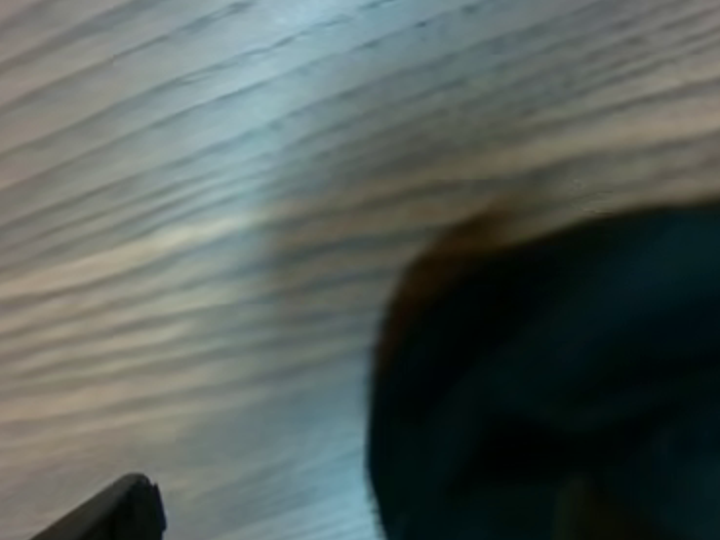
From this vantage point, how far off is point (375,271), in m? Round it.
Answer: 0.16 m.
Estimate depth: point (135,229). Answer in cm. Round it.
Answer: 16 cm.
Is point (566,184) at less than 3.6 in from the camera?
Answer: No.
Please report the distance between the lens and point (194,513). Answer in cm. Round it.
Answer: 18 cm.
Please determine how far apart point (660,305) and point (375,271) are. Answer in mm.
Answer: 72 mm.
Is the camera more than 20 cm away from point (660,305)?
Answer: No.
